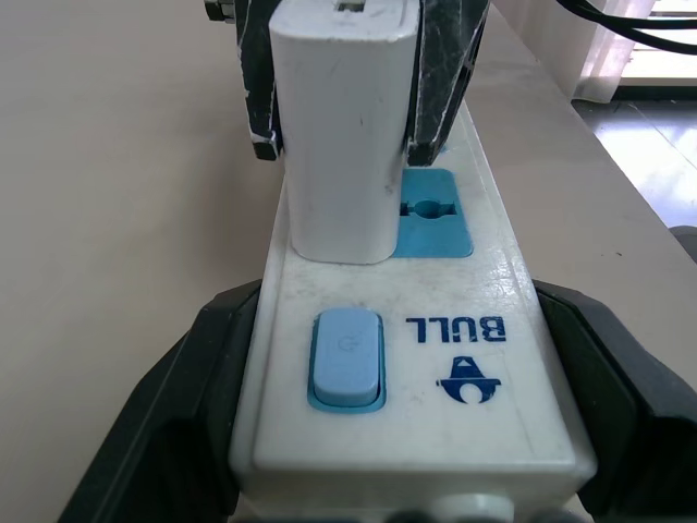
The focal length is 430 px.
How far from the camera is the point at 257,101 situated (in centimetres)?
7.9

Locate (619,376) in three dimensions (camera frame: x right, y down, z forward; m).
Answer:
(0.040, 0.017, 0.063)

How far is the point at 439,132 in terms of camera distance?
0.07m

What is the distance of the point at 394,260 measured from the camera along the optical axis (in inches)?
3.73

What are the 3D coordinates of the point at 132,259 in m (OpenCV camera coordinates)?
(-0.074, -0.001, 0.147)

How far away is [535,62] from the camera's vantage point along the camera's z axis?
25.6 centimetres

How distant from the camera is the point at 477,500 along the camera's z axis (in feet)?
0.22

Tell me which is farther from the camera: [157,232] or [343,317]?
[157,232]

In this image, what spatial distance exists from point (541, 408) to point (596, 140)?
0.582 feet

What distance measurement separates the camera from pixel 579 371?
0.07 metres

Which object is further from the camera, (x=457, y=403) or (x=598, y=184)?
(x=598, y=184)

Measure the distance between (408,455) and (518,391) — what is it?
22 millimetres

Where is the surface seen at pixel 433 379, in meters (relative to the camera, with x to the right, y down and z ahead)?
(0.015, 0.020, 0.074)

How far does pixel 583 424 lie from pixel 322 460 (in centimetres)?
4.2

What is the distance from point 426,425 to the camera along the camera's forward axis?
0.07 metres

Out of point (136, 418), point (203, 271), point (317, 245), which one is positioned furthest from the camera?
point (203, 271)

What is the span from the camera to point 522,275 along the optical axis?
0.09m

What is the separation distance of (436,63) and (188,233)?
0.11 meters

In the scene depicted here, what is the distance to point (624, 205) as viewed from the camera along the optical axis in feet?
0.56

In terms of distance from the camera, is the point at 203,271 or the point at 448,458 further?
the point at 203,271

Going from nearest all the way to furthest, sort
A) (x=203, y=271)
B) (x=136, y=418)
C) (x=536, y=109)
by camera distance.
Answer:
(x=136, y=418) → (x=203, y=271) → (x=536, y=109)

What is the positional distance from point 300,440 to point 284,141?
4.9 cm

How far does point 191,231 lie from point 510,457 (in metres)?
0.13
